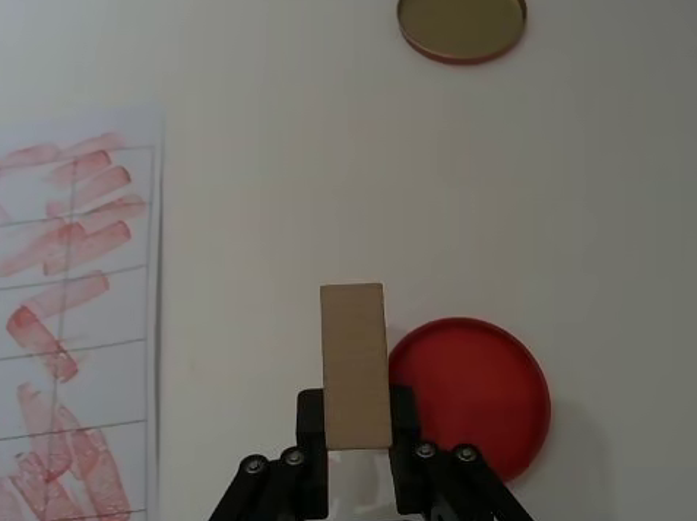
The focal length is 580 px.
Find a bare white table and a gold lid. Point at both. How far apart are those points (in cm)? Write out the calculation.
Bare white table: pixel (634, 200), depth ≈ 25.0 cm
Gold lid: pixel (461, 12), depth ≈ 30.0 cm
Gap in the image plane ≈ 12.3 cm
Depth gap = 30.0 − 25.0 = 5.0 cm
Straight-line distance = √(gap in the image plane² + depth gap²) = √(12.3² + 5.0²) = 13.3 cm
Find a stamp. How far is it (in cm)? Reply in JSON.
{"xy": [357, 367], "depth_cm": 16.0}
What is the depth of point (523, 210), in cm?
25.2
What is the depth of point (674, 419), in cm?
21.2
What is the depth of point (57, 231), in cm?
26.4
